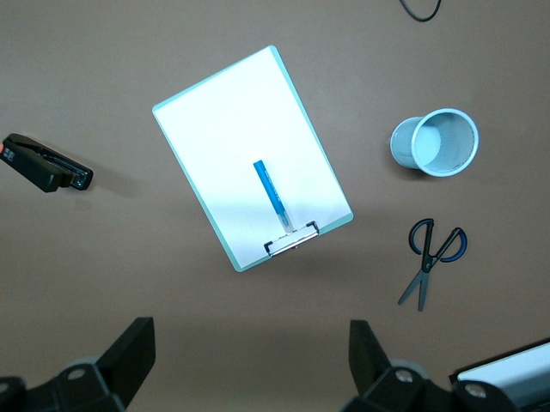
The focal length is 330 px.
How much distance separates the camera from the spot at (325, 380)? Give it in mm.
Answer:
607 millimetres
what depth is the spot at (417, 307) at
Give it in mm.
Answer:
580 millimetres
How far is it from the spot at (325, 380) over to the spot at (208, 143)? Give it in mm.
Answer:
472 millimetres
Could you work out the distance between the spot at (113, 234) and the spot at (319, 70)? Give it in mm.
Answer:
441 millimetres
At what distance from the camera does the spot at (0, 149) appear? Give it in mm.
Answer:
537 millimetres
distance camera the spot at (319, 70)
Give it in mm.
Answer:
523 millimetres
